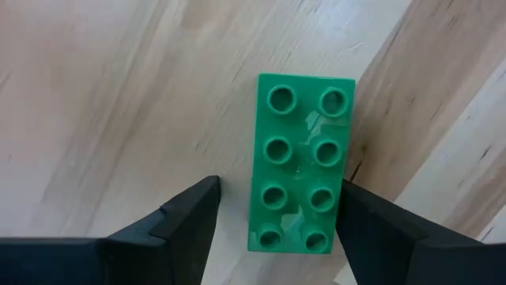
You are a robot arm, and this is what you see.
Determine the lateral and vertical displacement of the end effector required to align it with the green block near 303,174 in the gripper's frame. Reply in plain English.
0.6 centimeters right and 1.8 centimeters up.
